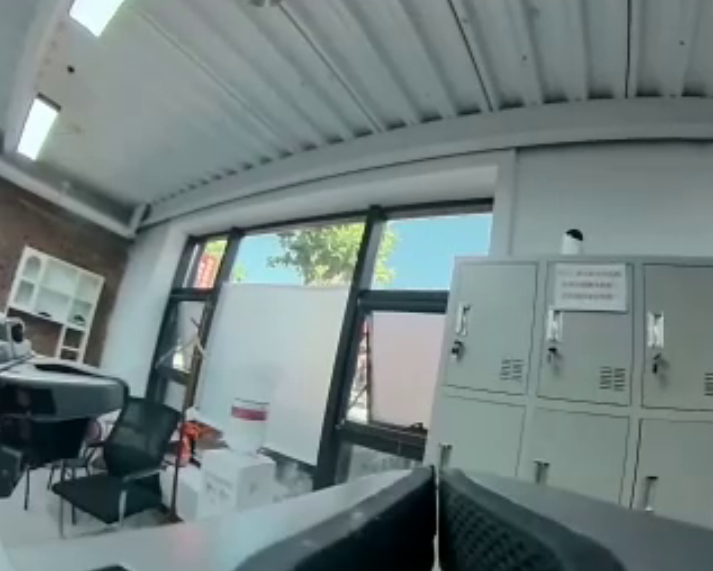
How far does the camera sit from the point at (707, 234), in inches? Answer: 39.5
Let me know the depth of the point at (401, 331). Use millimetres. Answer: 2136
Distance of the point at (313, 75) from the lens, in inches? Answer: 74.0
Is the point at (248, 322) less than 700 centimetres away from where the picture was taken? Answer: Yep.
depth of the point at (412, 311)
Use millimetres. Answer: 2110
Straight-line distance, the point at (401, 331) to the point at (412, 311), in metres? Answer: 0.150
